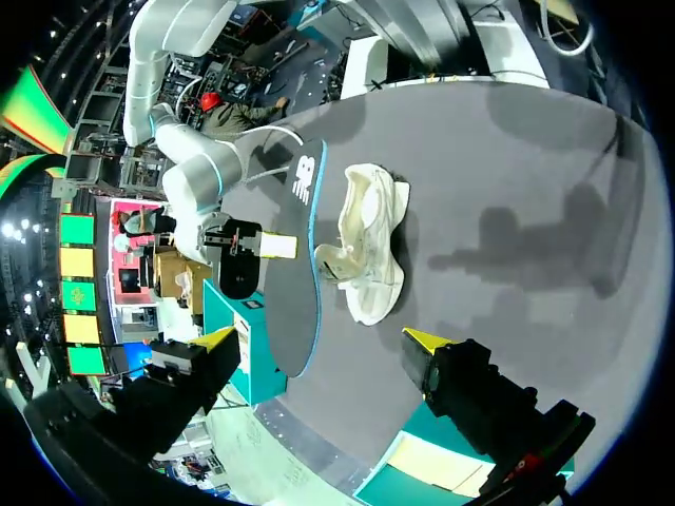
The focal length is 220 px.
The Euclidean distance from the surface at (256, 95) to the surface at (236, 89) measures thirty-six centimetres.
The z-distance from the camera to the surface at (256, 95) is two hundred twenty-nine centimetres.
Of the two, the surface at (368, 245) and the surface at (236, 89), the farther is the surface at (236, 89).
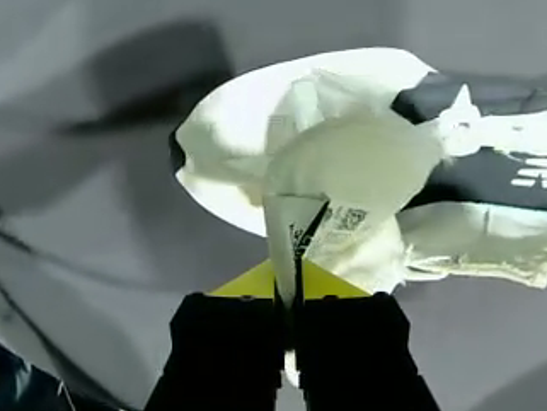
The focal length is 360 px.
The Euclidean distance from the surface at (138, 84) to the surface at (126, 381) measures twenty-nine centimetres.
The z-distance from the camera to the surface at (413, 212) is nineteen centimetres.
Of the two, the surface at (62, 341) and the surface at (495, 295), the farther is the surface at (62, 341).
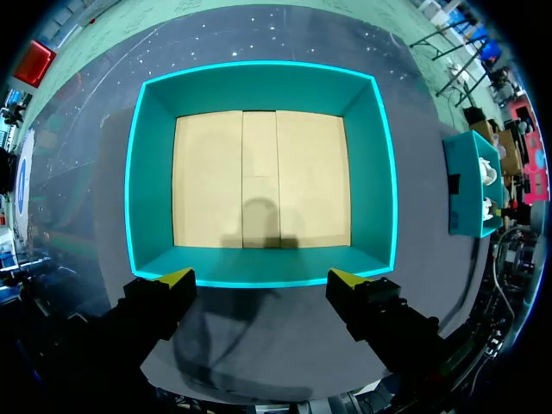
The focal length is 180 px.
The Euclidean distance from the surface at (257, 345) to the surface at (323, 224) measures thirty-two centimetres.
The z-distance from the camera to the surface at (162, 97) is twenty-four centimetres.
Of the two, the surface at (265, 277) and the surface at (228, 160), the farther is the surface at (228, 160).
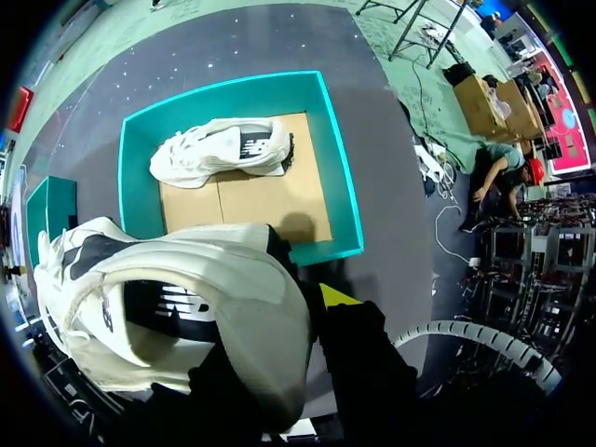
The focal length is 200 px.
The Euclidean distance from the surface at (443, 349) to the surface at (258, 163) measures two hundred thirty-six centimetres.
The z-distance from the camera to the surface at (233, 172) is thirty-eight centimetres.
Of the two, the surface at (443, 349) and the surface at (258, 163), the farther is the surface at (443, 349).
